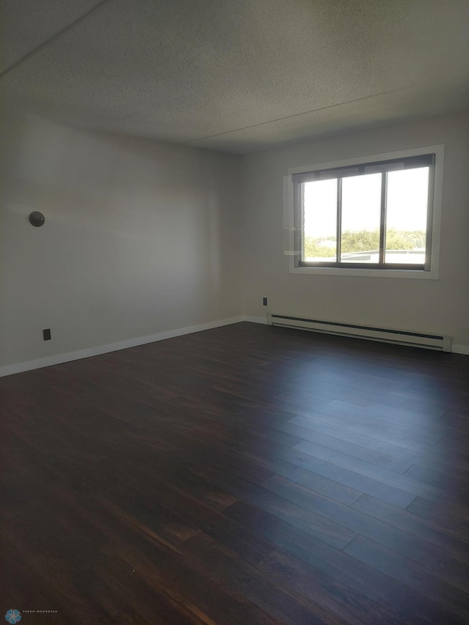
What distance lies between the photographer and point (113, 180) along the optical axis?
4.61m

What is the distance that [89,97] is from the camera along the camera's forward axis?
342cm

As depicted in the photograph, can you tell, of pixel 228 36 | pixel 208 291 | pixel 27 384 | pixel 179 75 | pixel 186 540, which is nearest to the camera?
pixel 186 540

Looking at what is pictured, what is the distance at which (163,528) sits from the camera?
71.9 inches

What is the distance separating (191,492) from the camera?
2084 millimetres

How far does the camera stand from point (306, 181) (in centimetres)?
535

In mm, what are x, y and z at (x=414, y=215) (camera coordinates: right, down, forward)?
(1916, -1030, 4543)

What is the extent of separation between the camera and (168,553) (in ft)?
5.50

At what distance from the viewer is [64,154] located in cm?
420

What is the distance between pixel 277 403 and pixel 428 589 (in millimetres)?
1735

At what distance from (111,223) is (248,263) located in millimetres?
2174

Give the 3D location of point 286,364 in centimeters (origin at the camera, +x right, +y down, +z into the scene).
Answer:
(50, 50, 412)

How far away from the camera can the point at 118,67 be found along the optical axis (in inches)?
112

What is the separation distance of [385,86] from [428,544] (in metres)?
3.16

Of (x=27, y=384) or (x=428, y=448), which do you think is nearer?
(x=428, y=448)

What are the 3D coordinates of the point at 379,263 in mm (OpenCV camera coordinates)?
(1654, -561, 4875)

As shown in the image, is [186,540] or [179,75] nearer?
[186,540]

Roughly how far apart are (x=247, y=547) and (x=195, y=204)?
4.49 metres

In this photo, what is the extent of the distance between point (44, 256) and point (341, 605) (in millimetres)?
3789

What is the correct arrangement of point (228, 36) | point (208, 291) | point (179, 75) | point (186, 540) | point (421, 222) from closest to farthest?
point (186, 540), point (228, 36), point (179, 75), point (421, 222), point (208, 291)

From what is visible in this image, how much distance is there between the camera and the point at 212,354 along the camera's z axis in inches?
179

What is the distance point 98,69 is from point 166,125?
1431mm

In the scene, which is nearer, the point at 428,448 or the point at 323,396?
the point at 428,448
